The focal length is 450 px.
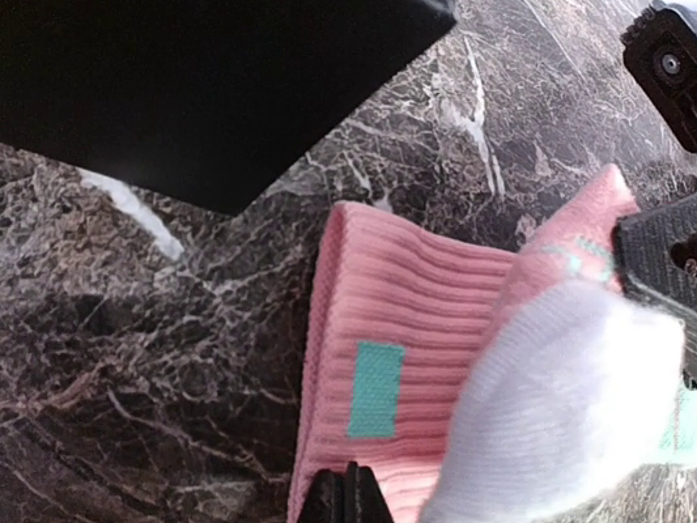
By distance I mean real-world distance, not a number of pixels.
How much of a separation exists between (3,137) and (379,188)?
3.90 inches

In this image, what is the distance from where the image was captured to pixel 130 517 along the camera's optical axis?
0.254 ft

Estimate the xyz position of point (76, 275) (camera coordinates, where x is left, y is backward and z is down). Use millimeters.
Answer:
(57, -83, 3)

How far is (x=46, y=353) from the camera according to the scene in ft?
0.251

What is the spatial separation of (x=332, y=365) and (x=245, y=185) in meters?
0.045

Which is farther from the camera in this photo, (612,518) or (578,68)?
(578,68)

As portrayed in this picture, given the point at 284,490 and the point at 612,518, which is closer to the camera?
the point at 284,490

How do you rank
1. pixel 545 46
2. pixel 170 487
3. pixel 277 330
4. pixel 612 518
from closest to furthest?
pixel 170 487 → pixel 277 330 → pixel 612 518 → pixel 545 46

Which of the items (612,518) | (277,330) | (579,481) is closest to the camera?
(579,481)

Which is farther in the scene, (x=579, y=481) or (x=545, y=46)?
(x=545, y=46)

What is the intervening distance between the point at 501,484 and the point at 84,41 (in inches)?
3.66

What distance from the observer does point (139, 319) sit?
88 millimetres

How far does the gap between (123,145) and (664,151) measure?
14.11 inches

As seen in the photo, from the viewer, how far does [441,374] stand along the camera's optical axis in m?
0.113

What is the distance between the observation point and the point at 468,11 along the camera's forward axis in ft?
0.573

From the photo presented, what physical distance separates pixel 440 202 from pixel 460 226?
0.43 inches

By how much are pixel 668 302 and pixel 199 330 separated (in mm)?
105

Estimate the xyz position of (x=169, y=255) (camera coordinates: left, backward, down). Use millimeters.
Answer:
(39, -94, -1)

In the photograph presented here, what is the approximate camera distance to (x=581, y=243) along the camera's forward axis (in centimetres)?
8.5

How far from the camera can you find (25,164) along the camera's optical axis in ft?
0.261

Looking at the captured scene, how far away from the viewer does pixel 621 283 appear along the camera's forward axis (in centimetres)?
8.6

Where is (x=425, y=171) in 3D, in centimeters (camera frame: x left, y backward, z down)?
(-2.4, -13.8, -2.8)

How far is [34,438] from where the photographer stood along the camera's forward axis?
0.071 meters
